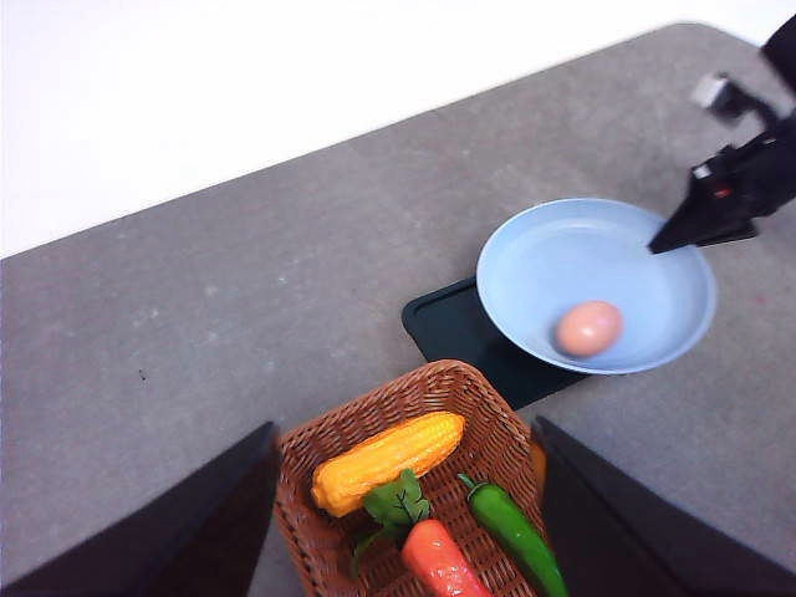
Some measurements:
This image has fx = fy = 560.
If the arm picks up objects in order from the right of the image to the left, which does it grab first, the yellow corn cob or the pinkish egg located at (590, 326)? the pinkish egg
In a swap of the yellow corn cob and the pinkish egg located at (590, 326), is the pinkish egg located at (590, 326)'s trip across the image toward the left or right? left
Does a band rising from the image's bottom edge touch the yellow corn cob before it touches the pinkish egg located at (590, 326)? yes
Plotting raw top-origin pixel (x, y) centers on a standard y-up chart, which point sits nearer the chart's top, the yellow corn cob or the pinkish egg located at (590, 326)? the yellow corn cob
